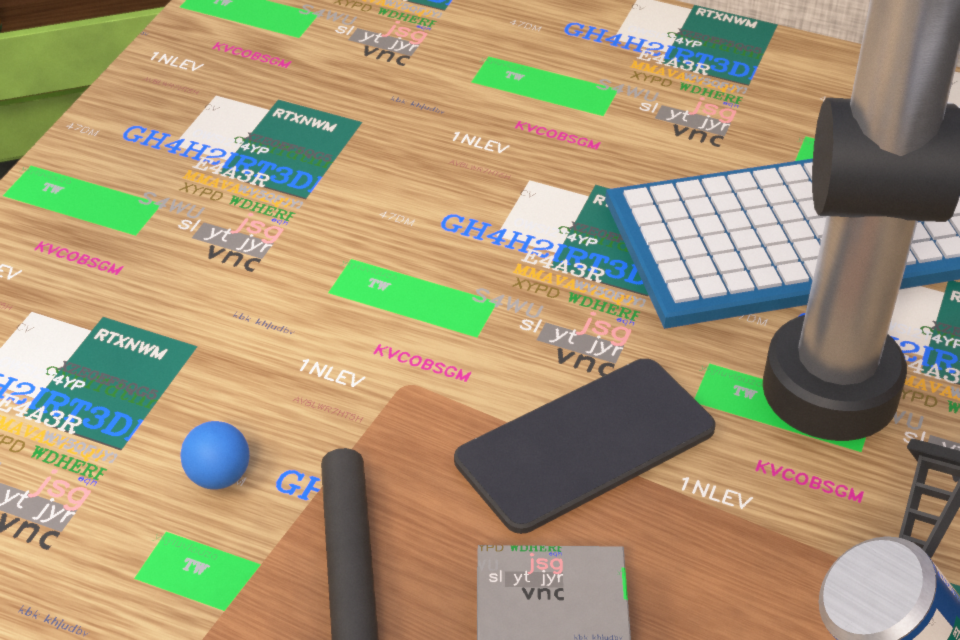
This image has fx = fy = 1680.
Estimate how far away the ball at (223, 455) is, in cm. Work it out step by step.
Physical size ≈ 3.9 cm
Opposite edges: (180, 455), (249, 455)
Size in pixels = 249 - 180 = 69 px
Distance from the camera = focal length × physical size / size in pixels = 1680 × 3.9 / 69 = 95.0 cm
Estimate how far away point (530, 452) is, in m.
0.996
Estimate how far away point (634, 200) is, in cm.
114.8
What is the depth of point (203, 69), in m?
1.274
